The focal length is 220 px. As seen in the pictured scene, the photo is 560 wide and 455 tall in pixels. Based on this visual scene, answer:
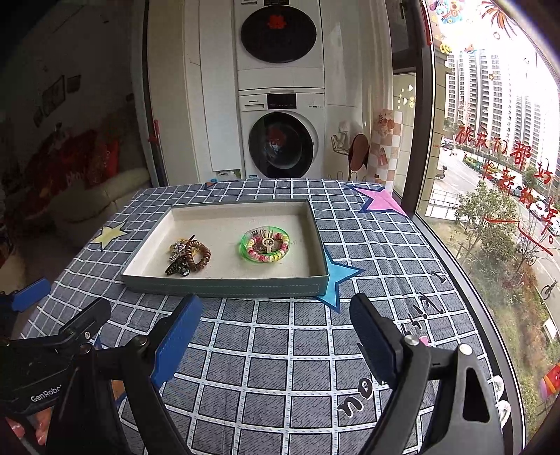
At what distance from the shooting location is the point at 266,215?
0.429 m

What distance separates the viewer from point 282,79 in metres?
1.146

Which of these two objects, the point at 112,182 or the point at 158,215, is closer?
the point at 158,215

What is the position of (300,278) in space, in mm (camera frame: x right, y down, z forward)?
(30, 46, 243)

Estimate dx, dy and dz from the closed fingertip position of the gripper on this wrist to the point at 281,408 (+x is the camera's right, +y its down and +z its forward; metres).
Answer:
(0.005, 0.119, 0.022)

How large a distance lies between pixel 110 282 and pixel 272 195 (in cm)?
40.0

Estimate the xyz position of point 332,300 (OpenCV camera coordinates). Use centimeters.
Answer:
(7.3, 7.6, 25.5)

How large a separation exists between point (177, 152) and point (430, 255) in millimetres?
1349

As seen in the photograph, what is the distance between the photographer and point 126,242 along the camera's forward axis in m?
0.383

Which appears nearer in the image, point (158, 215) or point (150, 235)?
point (150, 235)

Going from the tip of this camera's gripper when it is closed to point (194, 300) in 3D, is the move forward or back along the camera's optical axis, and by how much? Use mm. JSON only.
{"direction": "back", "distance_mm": 24}

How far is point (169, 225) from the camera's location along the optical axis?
1.353 ft

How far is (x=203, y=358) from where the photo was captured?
196 millimetres

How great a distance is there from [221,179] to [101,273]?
1.423 m

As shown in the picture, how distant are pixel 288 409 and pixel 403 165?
1.355 m

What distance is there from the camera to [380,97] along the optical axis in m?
1.015

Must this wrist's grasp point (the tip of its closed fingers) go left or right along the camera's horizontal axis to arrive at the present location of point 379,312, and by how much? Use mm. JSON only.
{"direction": "right", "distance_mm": 129}

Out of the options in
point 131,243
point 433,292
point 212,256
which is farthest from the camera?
point 131,243

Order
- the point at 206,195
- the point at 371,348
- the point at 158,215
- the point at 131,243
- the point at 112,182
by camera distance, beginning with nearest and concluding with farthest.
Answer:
the point at 371,348
the point at 131,243
the point at 158,215
the point at 206,195
the point at 112,182

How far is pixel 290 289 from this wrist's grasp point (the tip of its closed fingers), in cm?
12.8

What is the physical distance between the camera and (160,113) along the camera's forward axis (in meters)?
1.023

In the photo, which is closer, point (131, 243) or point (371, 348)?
point (371, 348)

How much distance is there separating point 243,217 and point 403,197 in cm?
116.7

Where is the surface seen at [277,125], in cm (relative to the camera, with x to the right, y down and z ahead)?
(2.1, -74.5, 127.1)

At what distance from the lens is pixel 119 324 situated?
0.220 metres

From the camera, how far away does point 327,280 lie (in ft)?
0.806

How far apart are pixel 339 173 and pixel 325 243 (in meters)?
1.332
